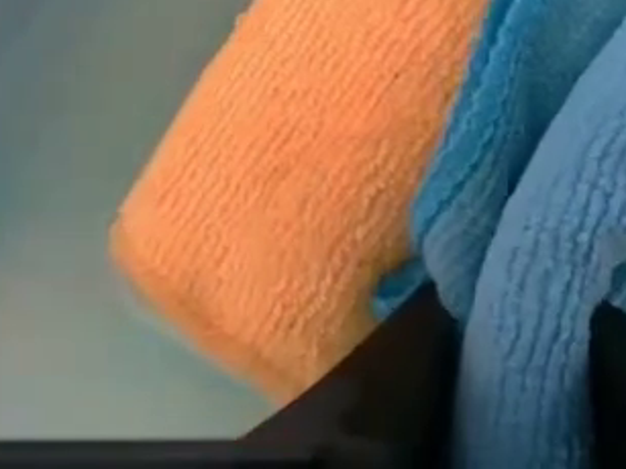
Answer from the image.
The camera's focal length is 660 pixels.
Operator: How far off is the point at [282, 272] from the point at [606, 378]?
A. 5cm
B. 2cm
Robot: A
Operator: How far does the point at [622, 463] sit from the point at [188, 200]?
A. 7cm
B. 4cm
Robot: A
Operator: Work out how far the point at [353, 317] is from the camera's viewpoint.
A. 22cm
B. 10cm
Robot: B
Operator: What is the direct line distance between the point at [213, 111] and the point at [549, 288]?
A. 6cm
B. 9cm
Robot: A
